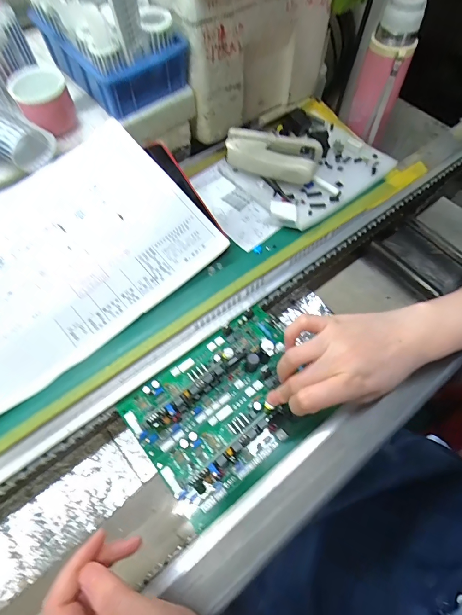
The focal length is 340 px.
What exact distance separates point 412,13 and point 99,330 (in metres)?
0.558

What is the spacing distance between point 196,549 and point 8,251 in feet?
1.120

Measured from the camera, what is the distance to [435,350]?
284mm

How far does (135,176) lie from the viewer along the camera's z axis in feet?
1.305

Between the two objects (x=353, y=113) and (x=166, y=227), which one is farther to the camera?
(x=353, y=113)

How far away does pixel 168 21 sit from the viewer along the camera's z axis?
0.423 m

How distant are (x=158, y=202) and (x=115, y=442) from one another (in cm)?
28.3

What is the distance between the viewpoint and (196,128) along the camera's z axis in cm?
54.3

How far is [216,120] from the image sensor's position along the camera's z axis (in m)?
0.528

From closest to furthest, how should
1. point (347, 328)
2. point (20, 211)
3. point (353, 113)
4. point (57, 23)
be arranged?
1. point (347, 328)
2. point (20, 211)
3. point (57, 23)
4. point (353, 113)

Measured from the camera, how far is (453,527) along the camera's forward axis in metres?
0.264

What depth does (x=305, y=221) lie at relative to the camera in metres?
0.407

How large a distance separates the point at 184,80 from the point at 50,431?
47.1cm

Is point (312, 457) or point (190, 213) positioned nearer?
point (312, 457)

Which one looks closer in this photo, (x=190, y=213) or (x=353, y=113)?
(x=190, y=213)

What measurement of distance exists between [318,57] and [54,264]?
55.5cm

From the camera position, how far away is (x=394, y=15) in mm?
444

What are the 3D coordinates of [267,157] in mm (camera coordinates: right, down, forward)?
(45, -184, 422)

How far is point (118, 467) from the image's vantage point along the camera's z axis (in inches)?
15.30

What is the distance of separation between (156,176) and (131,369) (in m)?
0.222

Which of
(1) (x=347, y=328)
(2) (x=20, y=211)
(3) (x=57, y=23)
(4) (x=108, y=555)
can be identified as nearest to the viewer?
(4) (x=108, y=555)

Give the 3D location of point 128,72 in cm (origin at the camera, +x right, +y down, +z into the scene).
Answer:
(-12.5, -28.7, 42.1)

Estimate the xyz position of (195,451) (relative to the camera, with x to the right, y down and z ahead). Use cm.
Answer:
(-3.2, 13.0, 31.0)
